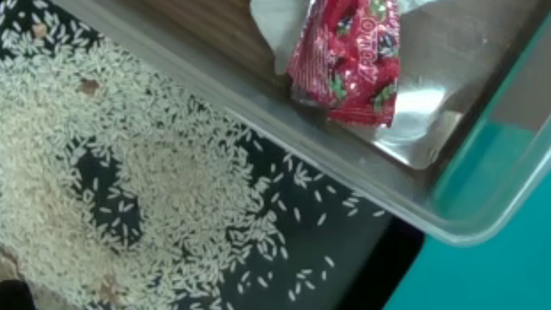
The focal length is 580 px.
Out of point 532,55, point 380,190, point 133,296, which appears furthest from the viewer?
point 133,296

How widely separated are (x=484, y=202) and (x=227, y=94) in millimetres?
113

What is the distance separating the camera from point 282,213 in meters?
0.325

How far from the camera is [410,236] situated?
1.041 feet

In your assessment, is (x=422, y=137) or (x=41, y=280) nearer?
(x=422, y=137)

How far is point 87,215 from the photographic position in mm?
332

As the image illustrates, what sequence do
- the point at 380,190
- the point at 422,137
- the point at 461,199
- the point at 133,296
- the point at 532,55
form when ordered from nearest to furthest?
the point at 380,190 < the point at 461,199 < the point at 532,55 < the point at 422,137 < the point at 133,296

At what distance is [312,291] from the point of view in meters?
0.330

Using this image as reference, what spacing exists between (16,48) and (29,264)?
12.1 cm

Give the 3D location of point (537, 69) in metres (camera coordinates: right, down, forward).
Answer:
(0.126, -0.041, 0.265)

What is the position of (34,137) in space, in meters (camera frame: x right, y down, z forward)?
(-0.133, -0.010, 0.328)

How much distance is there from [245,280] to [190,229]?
4.2 cm

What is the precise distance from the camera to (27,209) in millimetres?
334

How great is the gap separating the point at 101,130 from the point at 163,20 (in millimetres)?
70

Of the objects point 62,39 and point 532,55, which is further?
point 62,39

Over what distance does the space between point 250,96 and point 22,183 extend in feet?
0.528

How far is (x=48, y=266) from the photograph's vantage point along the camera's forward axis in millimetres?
338

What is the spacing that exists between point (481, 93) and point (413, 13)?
58mm

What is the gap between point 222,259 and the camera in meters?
0.330

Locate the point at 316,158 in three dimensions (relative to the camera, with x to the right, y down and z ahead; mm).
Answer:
(16, 1, 228)

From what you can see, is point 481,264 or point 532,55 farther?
point 481,264

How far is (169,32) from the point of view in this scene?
0.310m

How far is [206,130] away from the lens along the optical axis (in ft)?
1.055
